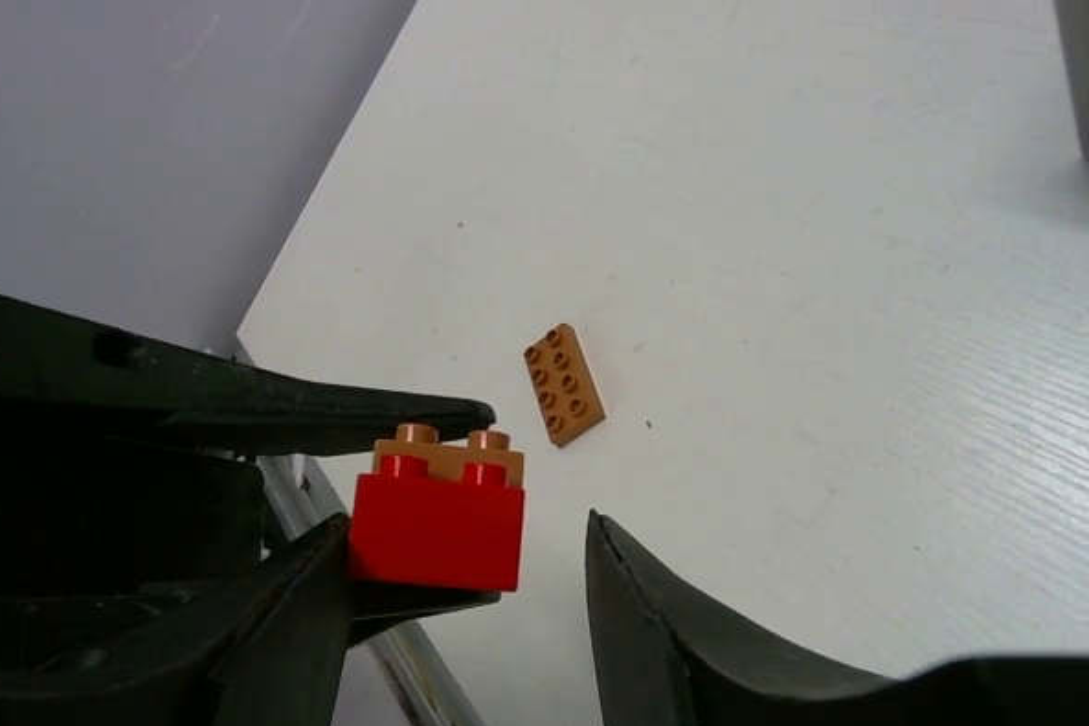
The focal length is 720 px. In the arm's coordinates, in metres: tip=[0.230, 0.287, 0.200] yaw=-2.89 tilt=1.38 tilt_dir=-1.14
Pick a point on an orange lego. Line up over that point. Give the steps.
Orange lego: at (564, 386)
Going straight down, the gripper lands at: (471, 531)
Gap right in the picture ≈ -0.100 m (as if seen from straight overhead; perspective puts the point's pixel right of the landing spot)
Gap up in the picture ≈ 0.144 m
Picture right, in the arm's axes = (cos(yaw), sin(yaw)) = (cos(-2.89), sin(-2.89)) = (-0.969, -0.249)
Picture up, in the arm's axes = (-sin(yaw), cos(yaw)) = (0.249, -0.969)
Move = gap right × picture right + gap up × picture up = -0.100 × (-0.969, -0.249) + 0.144 × (0.249, -0.969) = (0.133, -0.115) m
New position = tip + move = (0.230, 0.287) + (0.133, -0.115) = (0.363, 0.172) m
Distance to move = √(0.133² + (-0.115)²) = 0.176 m
Lined up before the move (within 0.02 m)? 0.176 ≥ 0.02, so no
